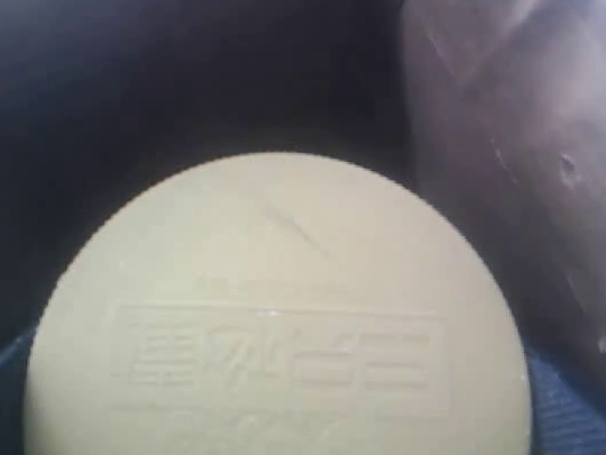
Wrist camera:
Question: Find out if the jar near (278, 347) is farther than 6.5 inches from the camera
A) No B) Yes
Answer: A

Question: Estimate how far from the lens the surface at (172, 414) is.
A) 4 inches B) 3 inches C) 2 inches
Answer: B

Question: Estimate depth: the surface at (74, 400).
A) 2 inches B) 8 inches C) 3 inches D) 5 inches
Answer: C

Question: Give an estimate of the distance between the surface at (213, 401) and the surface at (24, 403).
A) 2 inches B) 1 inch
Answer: B

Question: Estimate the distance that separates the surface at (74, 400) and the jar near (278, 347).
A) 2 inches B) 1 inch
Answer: B

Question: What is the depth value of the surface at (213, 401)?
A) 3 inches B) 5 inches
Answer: A

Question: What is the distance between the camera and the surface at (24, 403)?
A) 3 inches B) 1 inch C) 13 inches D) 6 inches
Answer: A

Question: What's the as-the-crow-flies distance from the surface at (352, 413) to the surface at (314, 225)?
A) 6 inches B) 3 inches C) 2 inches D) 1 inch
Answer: D

